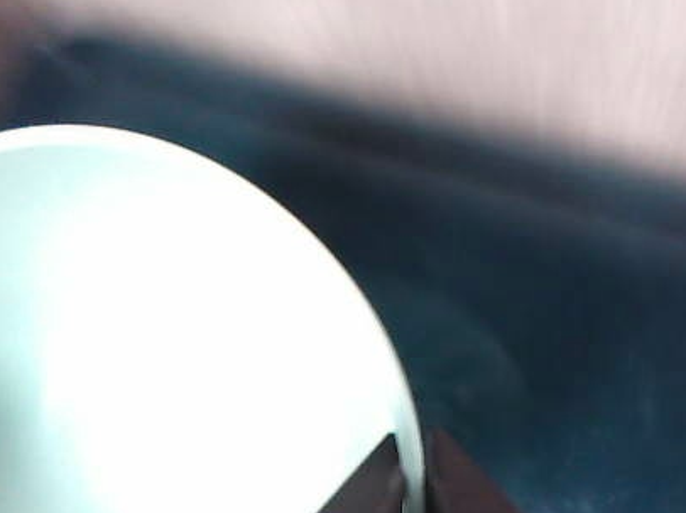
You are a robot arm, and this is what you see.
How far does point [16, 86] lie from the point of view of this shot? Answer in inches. 10.2 inches
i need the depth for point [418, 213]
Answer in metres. 0.215 metres
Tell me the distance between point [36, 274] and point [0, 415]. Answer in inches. 1.3 inches
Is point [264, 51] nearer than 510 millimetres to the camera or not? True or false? true
